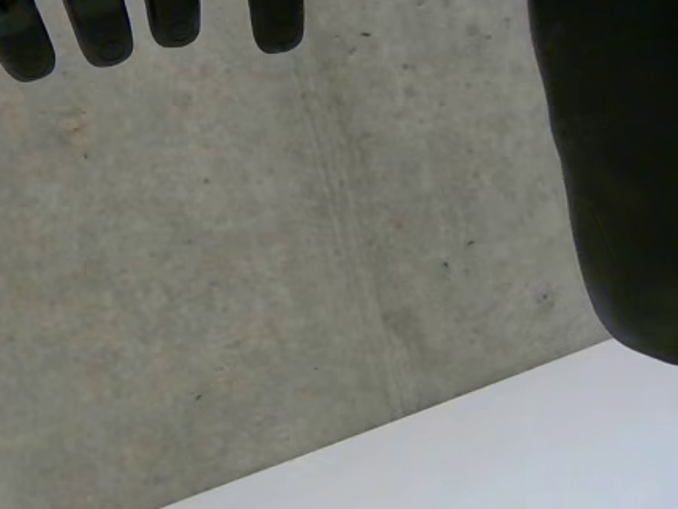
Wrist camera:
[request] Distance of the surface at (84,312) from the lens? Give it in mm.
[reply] approximately 616 mm
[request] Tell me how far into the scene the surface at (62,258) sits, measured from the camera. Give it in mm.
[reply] approximately 606 mm
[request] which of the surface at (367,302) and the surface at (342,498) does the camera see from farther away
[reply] the surface at (367,302)
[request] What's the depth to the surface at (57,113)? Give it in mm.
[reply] approximately 595 mm
